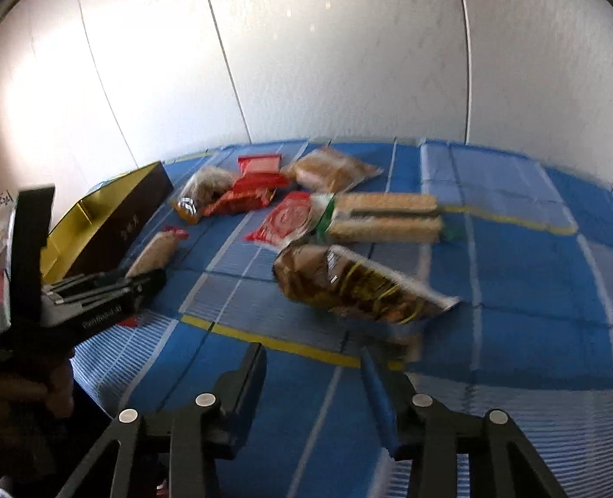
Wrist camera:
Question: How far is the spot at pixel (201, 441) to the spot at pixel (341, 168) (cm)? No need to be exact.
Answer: I get 26 cm.

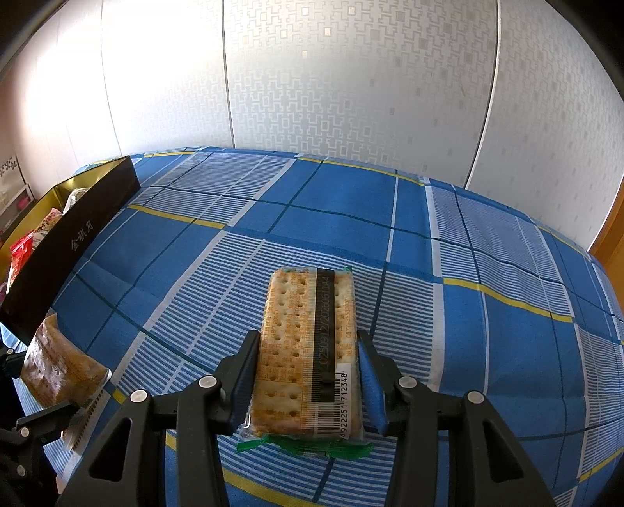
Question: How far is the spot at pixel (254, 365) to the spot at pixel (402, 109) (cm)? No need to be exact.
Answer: I get 34 cm.

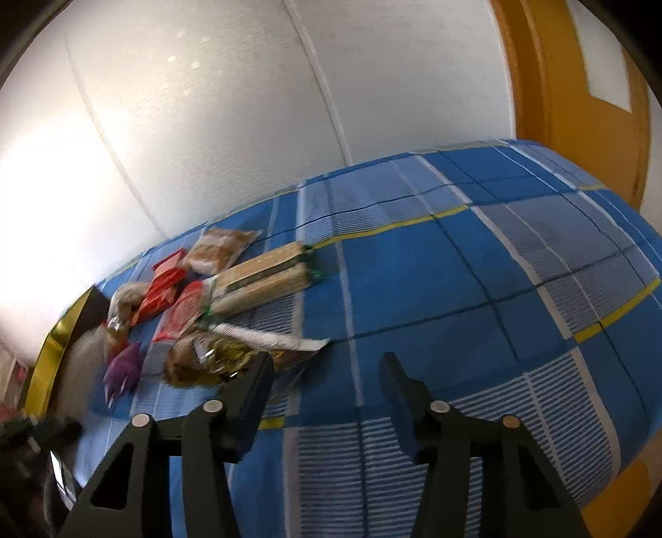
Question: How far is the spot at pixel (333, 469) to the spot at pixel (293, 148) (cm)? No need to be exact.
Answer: I get 41 cm.

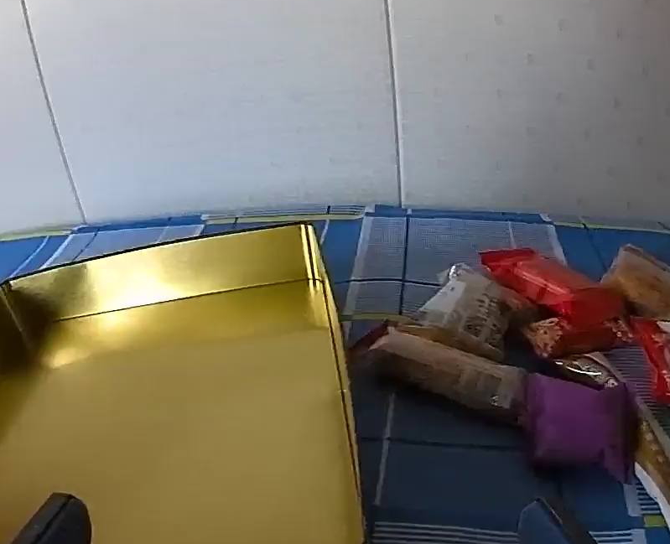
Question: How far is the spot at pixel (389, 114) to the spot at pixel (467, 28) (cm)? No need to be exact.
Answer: I get 12 cm.

